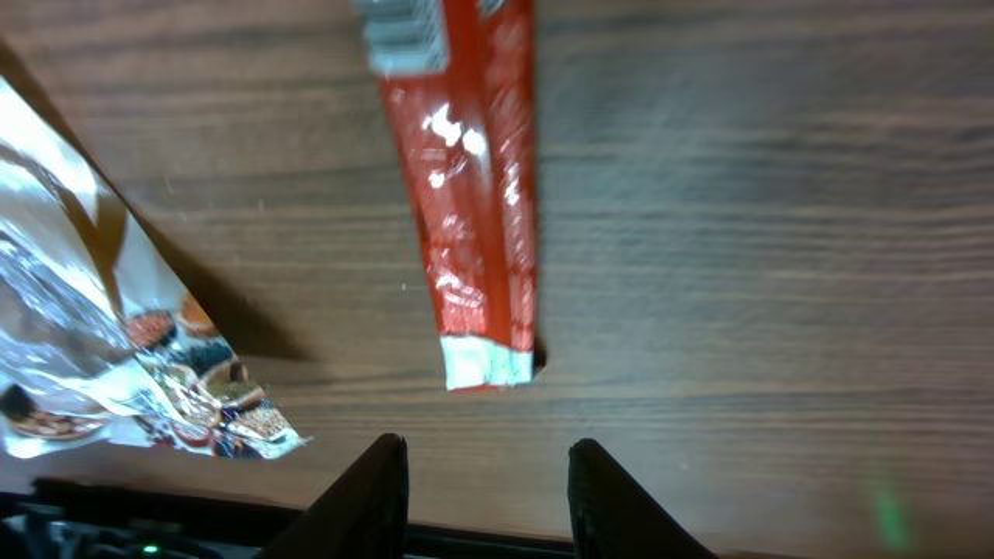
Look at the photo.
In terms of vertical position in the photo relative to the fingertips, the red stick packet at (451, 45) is further up.
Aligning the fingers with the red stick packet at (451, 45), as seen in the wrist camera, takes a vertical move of 7.1 centimetres up.
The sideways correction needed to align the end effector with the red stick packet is 0.8 centimetres left.
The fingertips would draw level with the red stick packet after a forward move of 3.2 centimetres.
